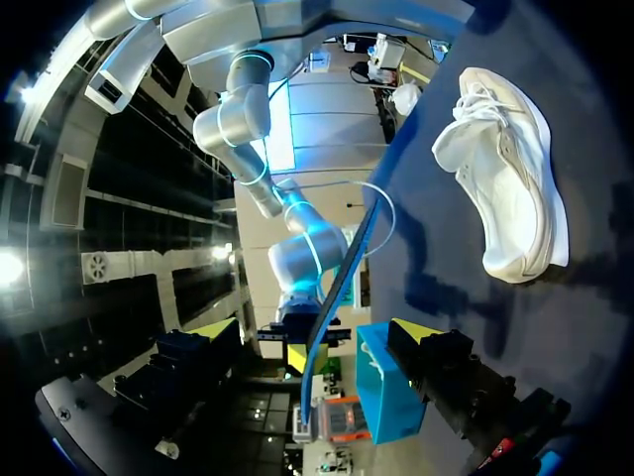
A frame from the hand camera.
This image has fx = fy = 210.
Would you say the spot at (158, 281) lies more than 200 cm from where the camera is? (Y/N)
Y
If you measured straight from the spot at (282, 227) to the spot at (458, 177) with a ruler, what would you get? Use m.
I get 2.192 m.
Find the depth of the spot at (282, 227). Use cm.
Estimated at 231.0 cm.
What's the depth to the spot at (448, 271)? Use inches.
About 15.0 in.
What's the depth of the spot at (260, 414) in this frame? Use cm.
Close to 558.1 cm.
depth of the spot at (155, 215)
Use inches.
154.3 in from the camera.
